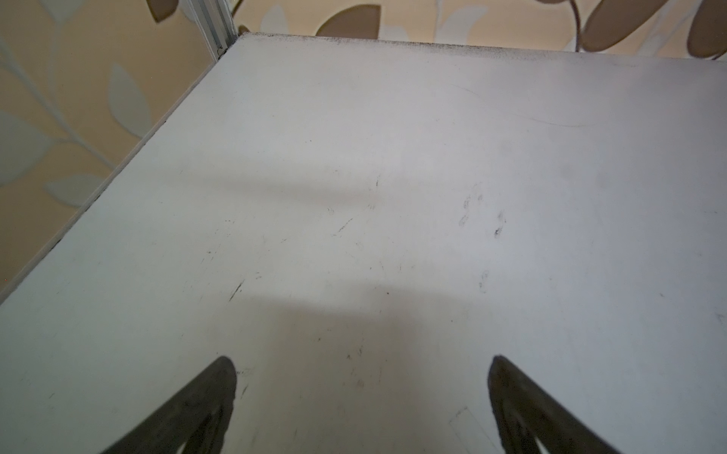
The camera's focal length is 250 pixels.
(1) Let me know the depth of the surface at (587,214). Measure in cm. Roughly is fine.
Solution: approx. 19 centimetres
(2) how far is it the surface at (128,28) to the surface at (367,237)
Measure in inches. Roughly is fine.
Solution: approx. 14 inches
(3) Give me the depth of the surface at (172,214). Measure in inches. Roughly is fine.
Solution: approx. 8 inches
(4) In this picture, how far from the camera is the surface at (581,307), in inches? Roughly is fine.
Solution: approx. 6 inches
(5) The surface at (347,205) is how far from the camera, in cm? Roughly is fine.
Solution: approx. 20 centimetres
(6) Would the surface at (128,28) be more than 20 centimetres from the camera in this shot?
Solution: yep
